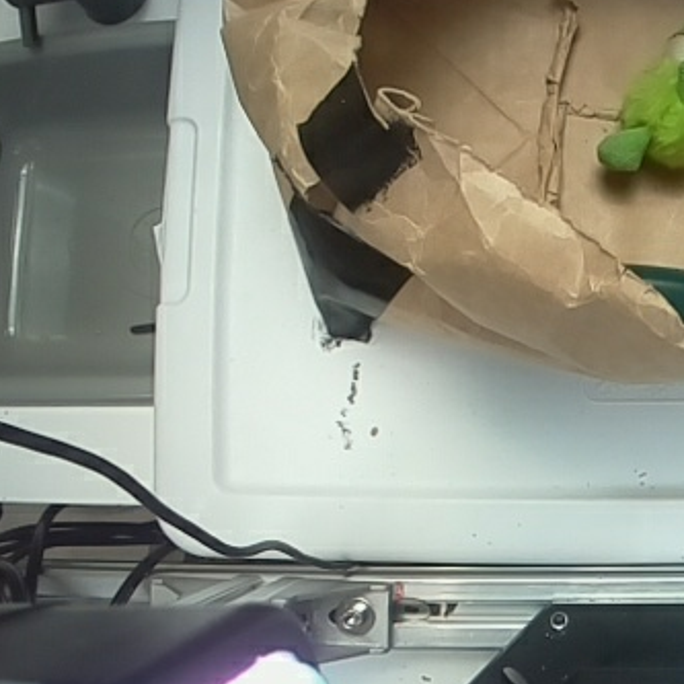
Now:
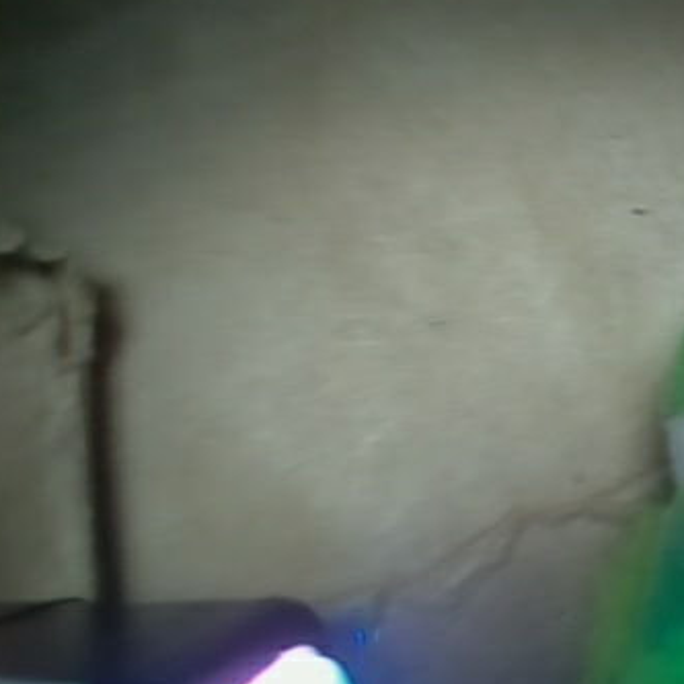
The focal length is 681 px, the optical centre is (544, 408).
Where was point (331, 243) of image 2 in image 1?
[632, 29]
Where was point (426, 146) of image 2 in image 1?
[662, 15]
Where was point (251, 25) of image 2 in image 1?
out of view
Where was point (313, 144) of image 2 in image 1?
[635, 5]
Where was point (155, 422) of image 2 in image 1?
[577, 55]
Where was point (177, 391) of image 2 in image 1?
[584, 50]
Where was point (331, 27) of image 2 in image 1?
out of view
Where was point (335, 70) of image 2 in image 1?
out of view
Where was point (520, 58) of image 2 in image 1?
out of view
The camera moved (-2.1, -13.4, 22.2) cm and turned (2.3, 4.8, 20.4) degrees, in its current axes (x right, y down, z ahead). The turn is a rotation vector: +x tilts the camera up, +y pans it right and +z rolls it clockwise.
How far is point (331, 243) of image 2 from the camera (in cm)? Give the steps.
In image 1: (632, 29)
Lens distortion: too large to triangulate
Depth ≈ 7.2 cm
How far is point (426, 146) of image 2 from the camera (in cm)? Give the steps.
In image 1: (662, 15)
Lens distortion: too large to triangulate
Depth ≈ 7.4 cm
